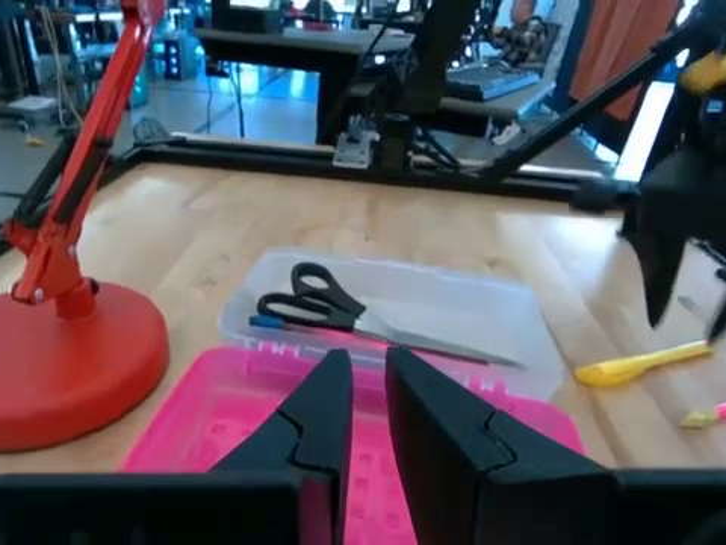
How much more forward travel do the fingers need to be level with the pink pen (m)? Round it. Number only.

0.16

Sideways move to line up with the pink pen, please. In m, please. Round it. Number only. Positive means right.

0.23

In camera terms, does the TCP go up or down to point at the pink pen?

down

